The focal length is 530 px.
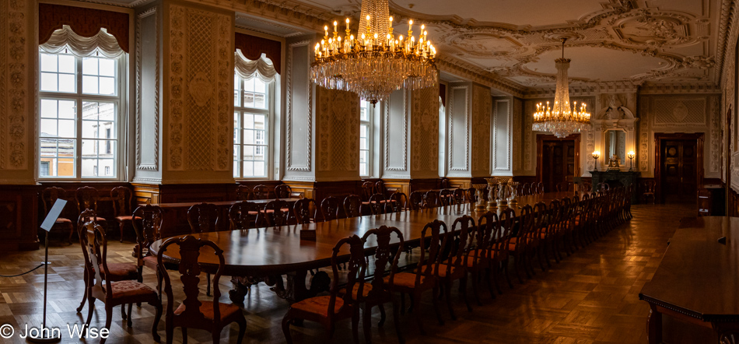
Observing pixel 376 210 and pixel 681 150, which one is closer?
pixel 376 210

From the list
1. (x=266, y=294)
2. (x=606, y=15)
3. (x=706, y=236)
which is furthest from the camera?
(x=606, y=15)

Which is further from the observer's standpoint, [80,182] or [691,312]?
[80,182]

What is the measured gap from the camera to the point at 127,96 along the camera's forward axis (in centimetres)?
794

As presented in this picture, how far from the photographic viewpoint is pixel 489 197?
7.04 m

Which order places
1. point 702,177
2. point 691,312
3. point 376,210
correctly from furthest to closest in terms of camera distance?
point 702,177, point 376,210, point 691,312

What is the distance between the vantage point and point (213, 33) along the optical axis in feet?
25.2

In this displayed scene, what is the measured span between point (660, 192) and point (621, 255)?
1092 centimetres

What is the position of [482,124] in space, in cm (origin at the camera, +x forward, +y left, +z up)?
(1513, -326, 135)

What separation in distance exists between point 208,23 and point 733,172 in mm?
8542

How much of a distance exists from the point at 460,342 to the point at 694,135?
51.4ft

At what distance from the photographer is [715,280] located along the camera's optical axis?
7.79ft

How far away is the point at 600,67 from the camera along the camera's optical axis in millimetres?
13625

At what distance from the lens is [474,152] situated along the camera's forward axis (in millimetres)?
14508

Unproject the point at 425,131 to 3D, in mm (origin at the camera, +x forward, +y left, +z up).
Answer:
(12219, -1310, 948)

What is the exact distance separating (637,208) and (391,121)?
7.94 metres

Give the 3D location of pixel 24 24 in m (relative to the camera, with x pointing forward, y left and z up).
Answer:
(6.53, 4.28, 1.83)

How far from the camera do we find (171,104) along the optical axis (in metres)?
7.26

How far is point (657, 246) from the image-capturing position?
7789 millimetres

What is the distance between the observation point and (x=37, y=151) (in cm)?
701

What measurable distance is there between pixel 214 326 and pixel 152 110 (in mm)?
5215

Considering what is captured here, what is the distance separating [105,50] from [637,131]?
14923mm

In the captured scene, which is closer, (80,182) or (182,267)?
(182,267)
